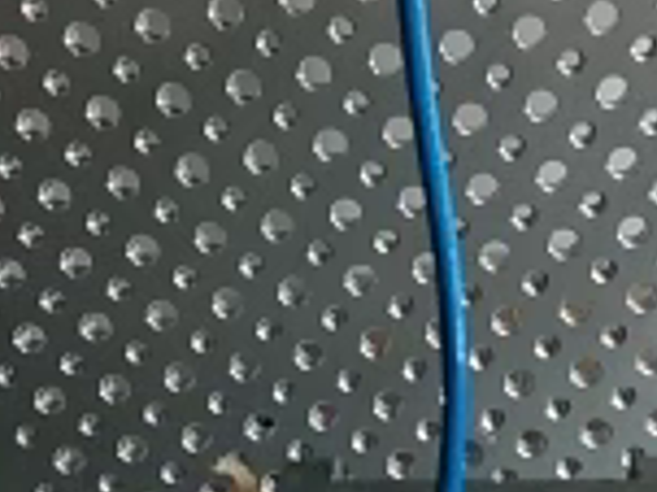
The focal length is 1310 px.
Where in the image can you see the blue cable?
[441, 250]

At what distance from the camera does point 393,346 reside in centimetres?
38.6

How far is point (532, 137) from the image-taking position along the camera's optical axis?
365mm

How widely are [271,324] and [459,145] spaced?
0.255 feet

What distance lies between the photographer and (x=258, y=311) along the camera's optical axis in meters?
0.39

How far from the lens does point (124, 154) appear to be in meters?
0.38

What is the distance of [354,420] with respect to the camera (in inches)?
15.50

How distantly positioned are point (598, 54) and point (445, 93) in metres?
0.04

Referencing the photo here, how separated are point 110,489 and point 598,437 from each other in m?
0.15

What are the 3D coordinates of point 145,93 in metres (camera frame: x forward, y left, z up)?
(0.374, 0.050, 0.041)

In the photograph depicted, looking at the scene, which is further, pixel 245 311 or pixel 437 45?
pixel 245 311

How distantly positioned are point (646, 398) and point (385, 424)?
7.9cm

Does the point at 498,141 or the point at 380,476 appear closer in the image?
the point at 498,141

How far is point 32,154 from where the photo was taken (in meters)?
0.38

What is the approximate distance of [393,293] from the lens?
1.254ft

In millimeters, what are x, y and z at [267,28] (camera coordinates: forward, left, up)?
(366, 16, 58)

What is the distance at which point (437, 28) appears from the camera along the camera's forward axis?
361 mm
